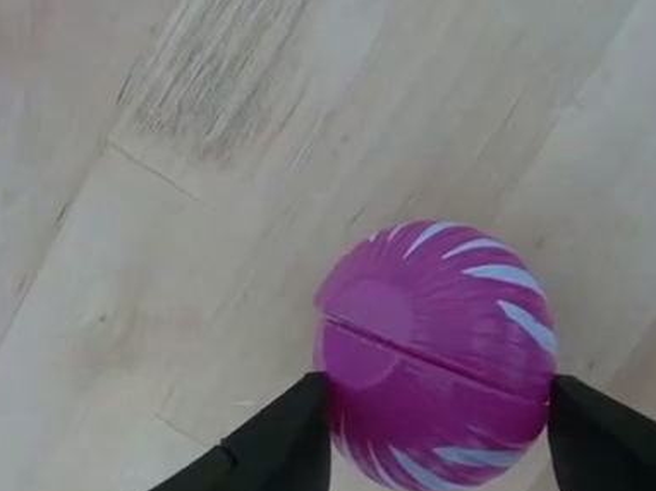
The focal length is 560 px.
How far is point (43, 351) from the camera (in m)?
0.149
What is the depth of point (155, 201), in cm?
14.1
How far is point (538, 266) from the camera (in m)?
0.135
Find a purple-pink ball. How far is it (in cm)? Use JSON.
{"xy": [435, 345], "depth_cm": 9.7}
